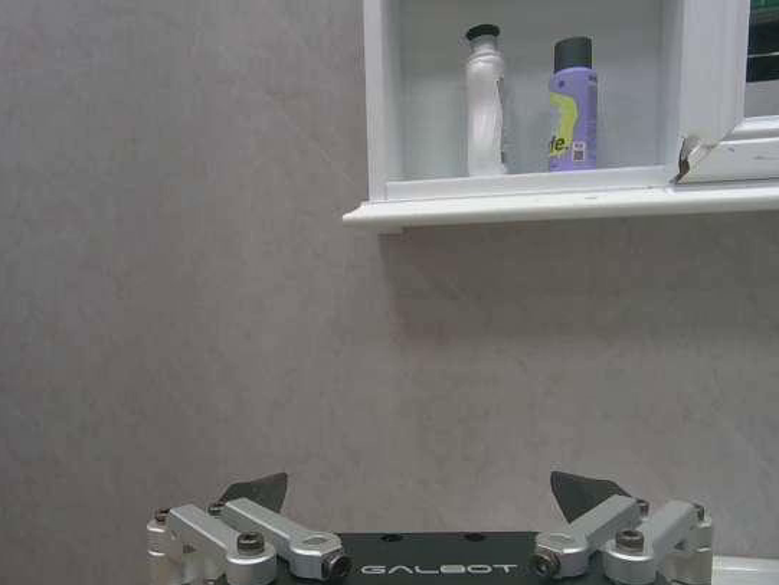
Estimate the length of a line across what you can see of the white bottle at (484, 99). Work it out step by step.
Real span ≈ 3.5 cm
Endpoints: (467, 100), (503, 99)
Span in the image = √((503 - 467)² + (100 - 99)²) = 36 px
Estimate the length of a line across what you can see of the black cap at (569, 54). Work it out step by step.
Real span ≈ 3.2 cm
Endpoints: (555, 54), (591, 54)
Span in the image = 591 - 555 = 36 px
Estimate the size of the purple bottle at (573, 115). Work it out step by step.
Real span ≈ 11.9 cm
Endpoints: (572, 169), (575, 38)
Span in the image = √((575 - 572)² + (169 - 38)²) = 131 px
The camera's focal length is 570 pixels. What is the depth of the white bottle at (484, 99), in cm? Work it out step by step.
Distance = focal length · real span / span in the image = 570 · 3.5 / 36 = 55.4 cm
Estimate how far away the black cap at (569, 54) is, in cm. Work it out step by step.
Distance = focal length · real span / span in the image = 570 · 3.2 / 36 = 50.7 cm
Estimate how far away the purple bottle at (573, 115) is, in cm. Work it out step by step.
Distance = focal length · real span / span in the image = 570 · 11.9 / 131 = 51.8 cm
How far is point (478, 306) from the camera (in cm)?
63.2
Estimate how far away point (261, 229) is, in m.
0.682
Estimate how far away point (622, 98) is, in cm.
56.8
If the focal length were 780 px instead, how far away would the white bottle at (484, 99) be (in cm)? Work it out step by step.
Distance = focal length · real span / span in the image = 780 · 3.5 / 36 = 75.8 cm
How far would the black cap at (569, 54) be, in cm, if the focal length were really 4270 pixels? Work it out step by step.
Distance = focal length · real span / span in the image = 4270 · 3.2 / 36 = 379.6 cm
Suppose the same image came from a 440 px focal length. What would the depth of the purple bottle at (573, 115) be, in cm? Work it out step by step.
Distance = focal length · real span / span in the image = 440 · 11.9 / 131 = 40.0 cm
